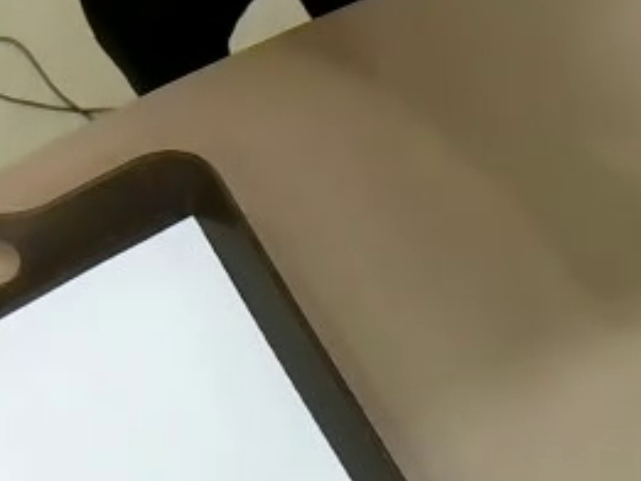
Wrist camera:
| distance camera to pixel <615, 369> | 42.5 cm |
| distance from pixel <15, 168> to pixel <209, 376> | 15.6 cm |
| depth reading for pixel <15, 168> | 45.2 cm |
| pixel <87, 396> observed depth | 40.1 cm |
| measured depth of pixel <8, 330> | 41.2 cm |
| camera-to-pixel <6, 447> distance | 38.9 cm |
| pixel <8, 330> to pixel <615, 369> straight line | 30.1 cm |
| estimated depth of pixel <349, 168> | 46.1 cm |
